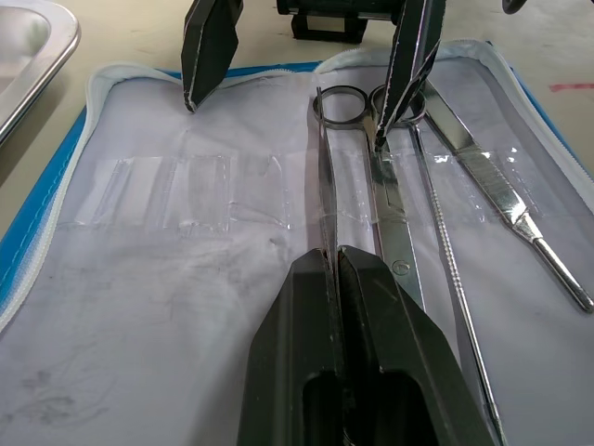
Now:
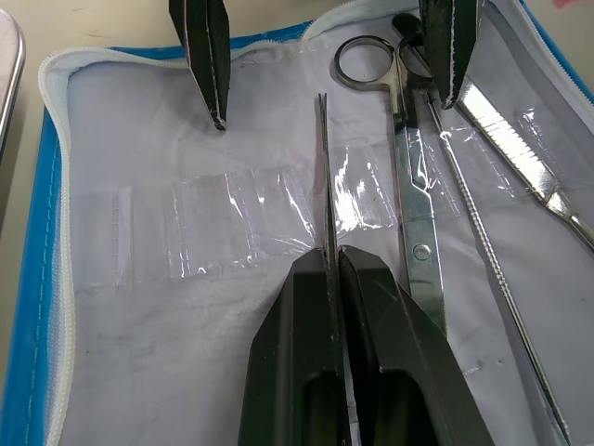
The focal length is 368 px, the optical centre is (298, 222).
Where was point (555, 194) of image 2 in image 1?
[523, 219]
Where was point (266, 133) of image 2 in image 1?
[266, 135]
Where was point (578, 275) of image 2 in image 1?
[535, 289]
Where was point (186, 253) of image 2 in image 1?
[163, 211]
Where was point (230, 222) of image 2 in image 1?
[213, 196]
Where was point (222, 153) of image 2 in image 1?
[222, 144]
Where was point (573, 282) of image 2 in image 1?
[528, 294]
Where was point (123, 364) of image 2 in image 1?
[77, 291]
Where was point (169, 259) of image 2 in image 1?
[149, 216]
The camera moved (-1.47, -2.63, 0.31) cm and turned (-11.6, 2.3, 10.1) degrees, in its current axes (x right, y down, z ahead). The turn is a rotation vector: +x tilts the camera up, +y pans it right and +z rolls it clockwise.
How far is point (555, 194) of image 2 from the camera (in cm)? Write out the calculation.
Match in image 1: (523, 219)
Lens distortion: small
Corrected for the turn = (523, 219) rotated by (11.6, -2.3, -10.1) degrees = (500, 106)
Shift in y = 106 - 194 = -88 px
Pixels from centre = 106 - 222 = -116 px
Depth = (focal length * move down - pixels from centre * move ahead) / shift = (368 * (-2.63) - (-116) * 0.31) / (-88) = (-967.84 - (-35.96)) / (-88) = -931.88 / (-88) = 10.6 cm
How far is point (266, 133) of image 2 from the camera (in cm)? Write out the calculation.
Match in image 1: (266, 135)
Lens distortion: small
Corrected for the turn = (266, 135) rotated by (11.6, -2.3, -10.1) degrees = (225, 60)
Shift in y = 60 - 133 = -73 px
Pixels from centre = 60 - 222 = -162 px
Depth = (focal length * move down - pixels from centre * move ahead) / shift = (368 * (-2.63) - (-162) * 0.31) / (-73) = (-967.84 - (-50.22)) / (-73) = -917.62 / (-73) = 12.6 cm
